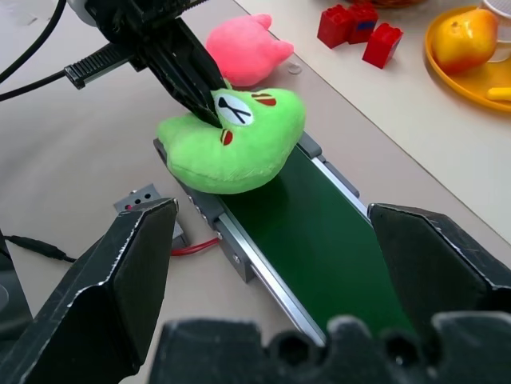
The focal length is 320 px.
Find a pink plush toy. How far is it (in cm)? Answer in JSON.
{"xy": [245, 52], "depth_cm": 35.1}
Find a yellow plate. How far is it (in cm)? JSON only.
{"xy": [473, 84], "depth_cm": 38.6}
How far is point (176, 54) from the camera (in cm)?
20.9
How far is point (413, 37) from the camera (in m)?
0.43
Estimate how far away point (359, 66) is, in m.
0.41
